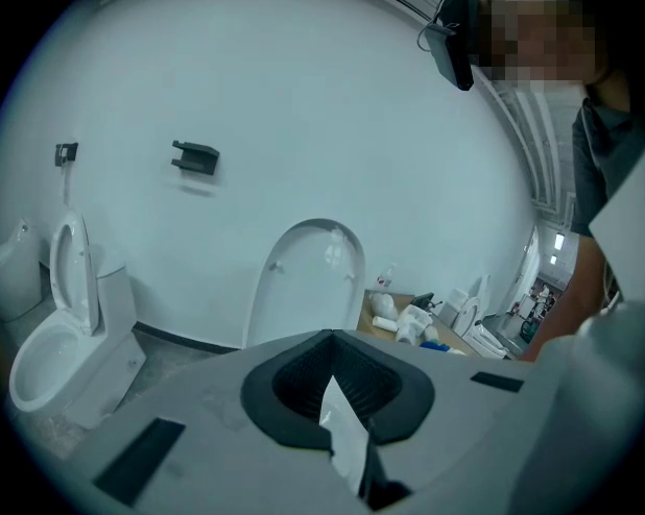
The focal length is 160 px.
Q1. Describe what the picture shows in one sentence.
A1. A fisheye view of a room with white toilets along a pale wall, a box of assorted items, a dark gripper-like part in the foreground, and a person with a blurred face at the right.

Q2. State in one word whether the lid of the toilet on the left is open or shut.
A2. Open

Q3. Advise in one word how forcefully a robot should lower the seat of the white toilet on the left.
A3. Gently

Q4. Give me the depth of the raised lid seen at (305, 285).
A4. Approx. 50 cm

